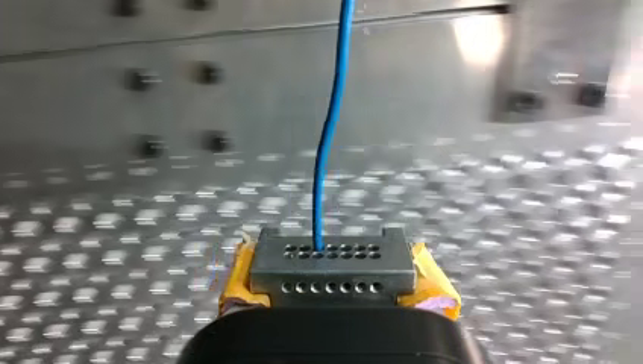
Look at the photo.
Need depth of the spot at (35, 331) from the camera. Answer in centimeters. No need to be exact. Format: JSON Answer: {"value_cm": 24}
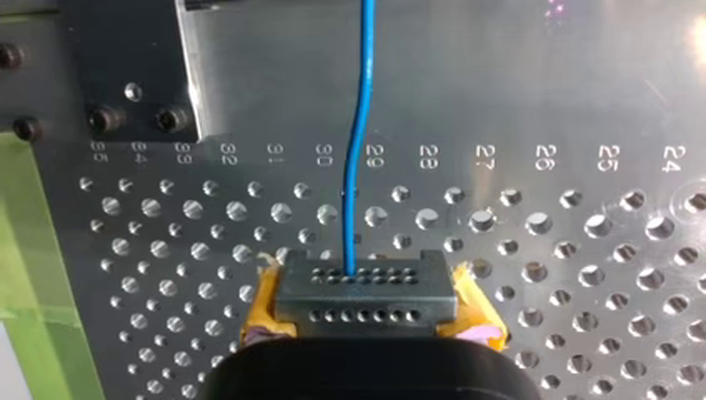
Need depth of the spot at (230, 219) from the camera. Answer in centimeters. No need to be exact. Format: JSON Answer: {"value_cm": 21}
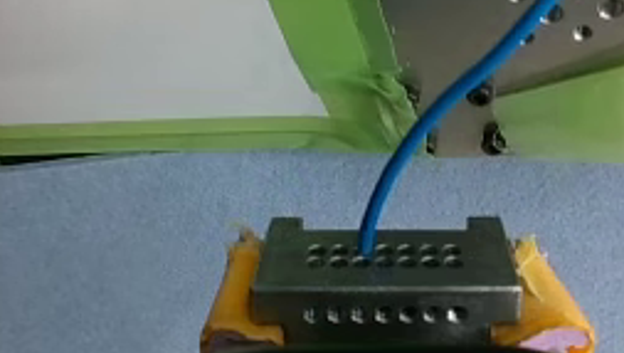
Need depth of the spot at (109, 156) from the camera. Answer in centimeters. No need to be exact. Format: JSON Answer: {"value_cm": 41}
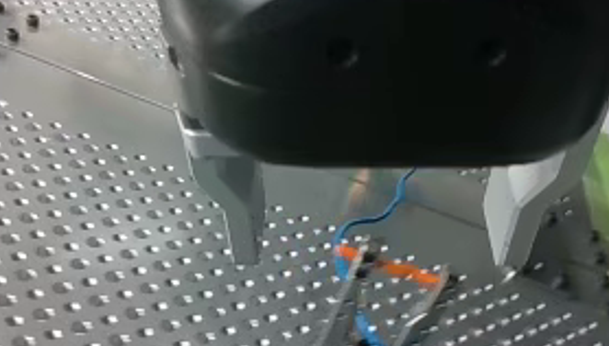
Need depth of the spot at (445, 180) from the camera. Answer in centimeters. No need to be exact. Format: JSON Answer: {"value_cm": 56}
